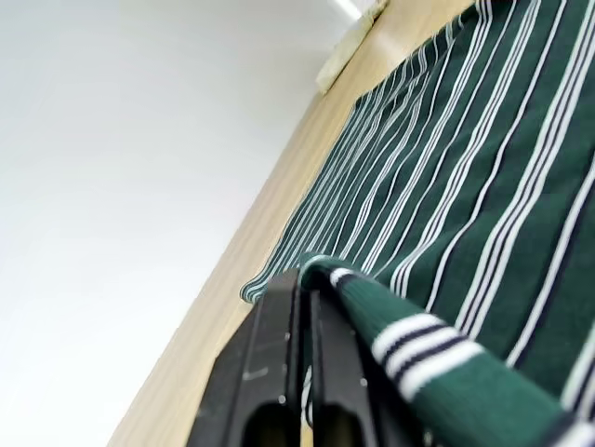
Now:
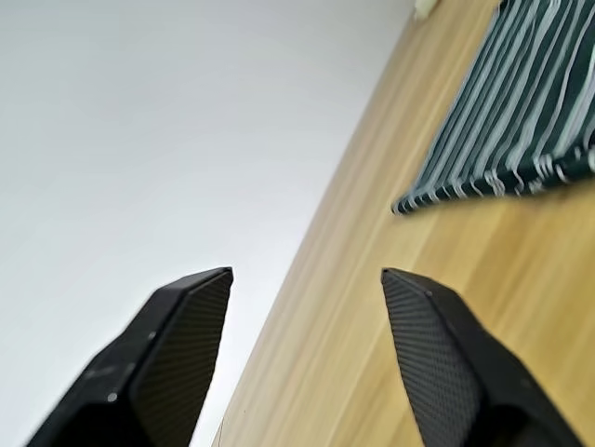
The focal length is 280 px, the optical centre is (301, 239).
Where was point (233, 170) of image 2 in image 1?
[87, 212]
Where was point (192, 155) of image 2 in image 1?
[31, 191]
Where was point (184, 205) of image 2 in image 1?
[11, 250]
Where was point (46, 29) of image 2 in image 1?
out of view
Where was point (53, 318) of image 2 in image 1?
out of view
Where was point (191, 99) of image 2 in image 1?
[40, 126]
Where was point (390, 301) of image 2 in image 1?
on the gripper
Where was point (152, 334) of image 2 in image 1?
on the gripper
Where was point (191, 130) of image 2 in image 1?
[34, 161]
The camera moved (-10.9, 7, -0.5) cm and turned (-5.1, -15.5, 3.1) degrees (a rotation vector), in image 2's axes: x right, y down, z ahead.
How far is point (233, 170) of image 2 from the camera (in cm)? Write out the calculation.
Same point in image 1: (87, 212)
Lens distortion: small
Without the rotation = (87, 212) rotated by (5.1, 15.5, -3.1) degrees = (186, 200)
Parallax in x = 186 − 233 = -47 px
Pixels from centre = 186 − 301 = -115 px
Depth = (focal length × move right − pixels from centre × move ahead) / parallax = (280 × (-10.9) − (-115) × (-0.5)) / (-47) = (-3052 − 57.5) / (-47) = -3109.5 / (-47) = 66.2 cm
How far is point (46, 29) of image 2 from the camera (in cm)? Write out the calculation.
Same point in image 1: out of view, so can't triangulate
Estimated depth ≈ 57.8 cm
